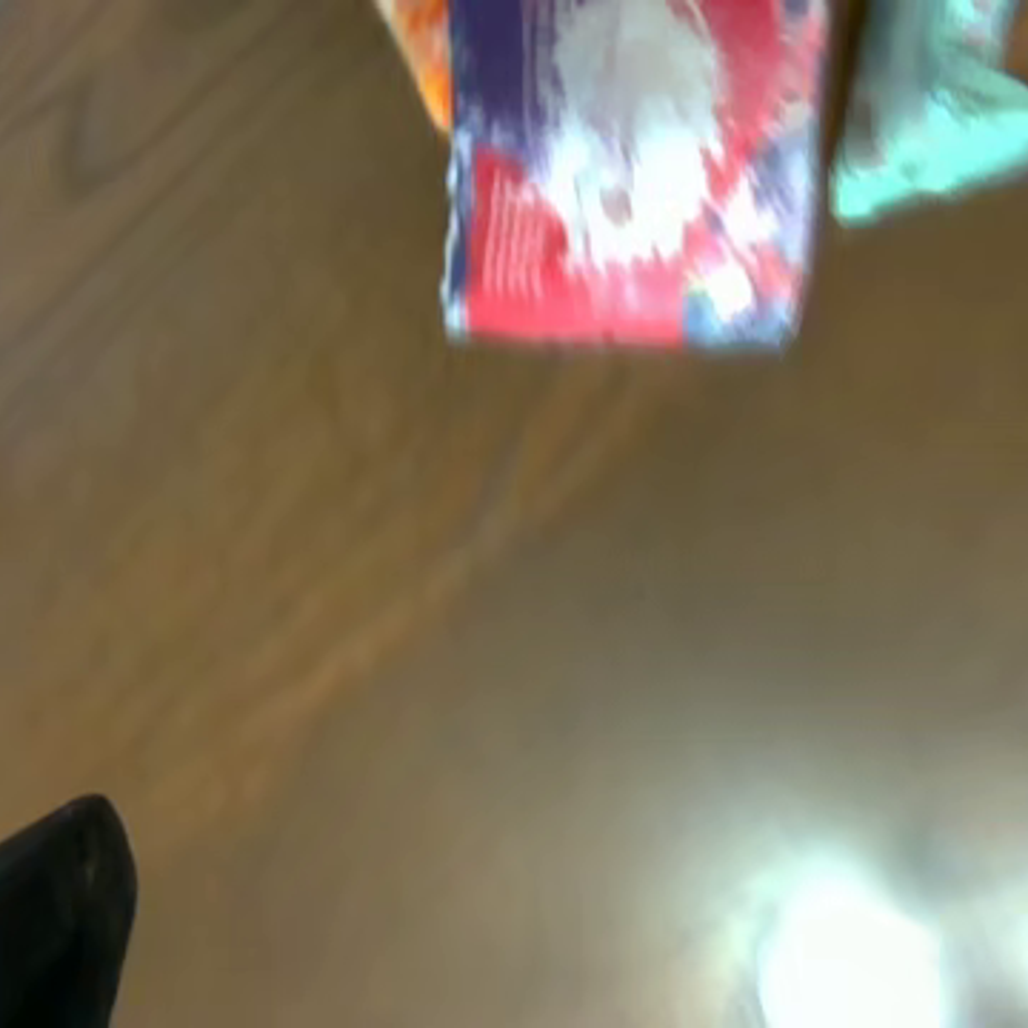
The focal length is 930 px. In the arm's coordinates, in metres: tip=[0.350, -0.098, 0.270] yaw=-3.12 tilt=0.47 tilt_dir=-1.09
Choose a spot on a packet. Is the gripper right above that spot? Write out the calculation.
Packet: at (635, 175)
Spot straight below the gripper: (725, 590)
Error right in the image ≈ -0.023 m
Error up in the image ≈ 0.137 m
Image right, in the arm's axes = (cos(yaw), sin(yaw)) = (cos(-3.12), sin(-3.12)) = (-1.000, -0.022)
Image up, in the arm's axes = (-sin(yaw), cos(yaw)) = (0.022, -1.000)
Move = error right × image right + error up × image up = -0.023 × (-1.000, -0.022) + 0.137 × (0.022, -1.000) = (0.026, -0.136) m
Goal = tip + move = (0.350, -0.098) + (0.026, -0.136) = (0.376, -0.234) m
Length of the move = √(0.026² + (-0.136)²) = 0.138 m
Lined up (within 0.02 m)? 0.138 ≥ 0.02, so no
